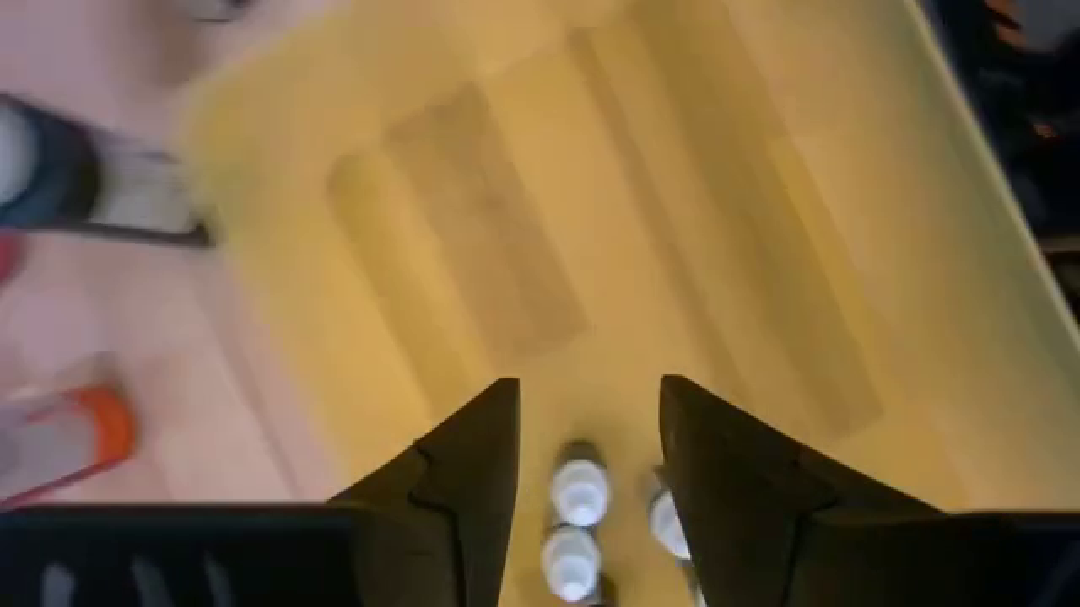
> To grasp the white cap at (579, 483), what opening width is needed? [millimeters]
18 millimeters
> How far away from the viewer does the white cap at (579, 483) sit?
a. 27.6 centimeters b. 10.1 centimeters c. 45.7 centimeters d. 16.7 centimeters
d
